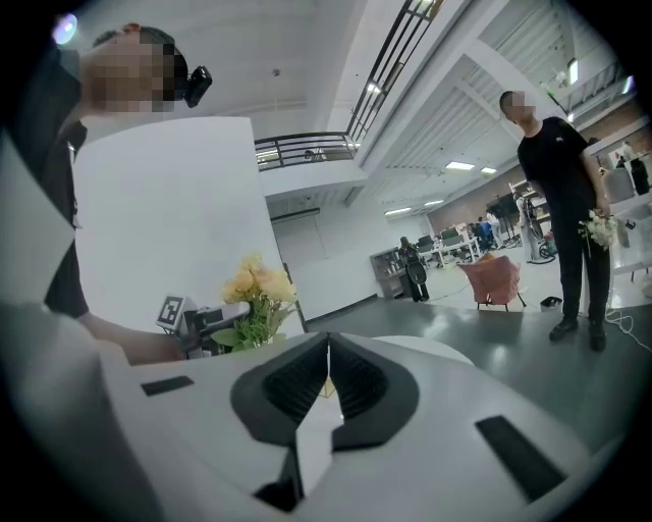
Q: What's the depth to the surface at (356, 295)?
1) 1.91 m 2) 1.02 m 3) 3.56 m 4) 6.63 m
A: 3) 3.56 m
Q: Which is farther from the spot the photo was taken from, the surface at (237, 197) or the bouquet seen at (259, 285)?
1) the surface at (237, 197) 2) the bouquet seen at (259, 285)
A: 1) the surface at (237, 197)
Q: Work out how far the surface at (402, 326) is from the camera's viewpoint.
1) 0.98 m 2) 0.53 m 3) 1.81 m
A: 3) 1.81 m
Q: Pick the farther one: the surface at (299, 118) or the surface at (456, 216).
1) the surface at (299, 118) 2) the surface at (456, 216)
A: 2) the surface at (456, 216)
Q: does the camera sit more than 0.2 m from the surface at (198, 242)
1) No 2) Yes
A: 2) Yes
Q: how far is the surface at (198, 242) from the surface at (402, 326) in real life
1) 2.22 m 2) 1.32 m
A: 1) 2.22 m
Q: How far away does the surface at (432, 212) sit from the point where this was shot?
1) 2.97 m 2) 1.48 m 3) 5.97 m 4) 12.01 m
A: 3) 5.97 m
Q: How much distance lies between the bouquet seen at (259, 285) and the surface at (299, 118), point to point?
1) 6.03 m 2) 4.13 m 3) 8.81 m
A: 1) 6.03 m
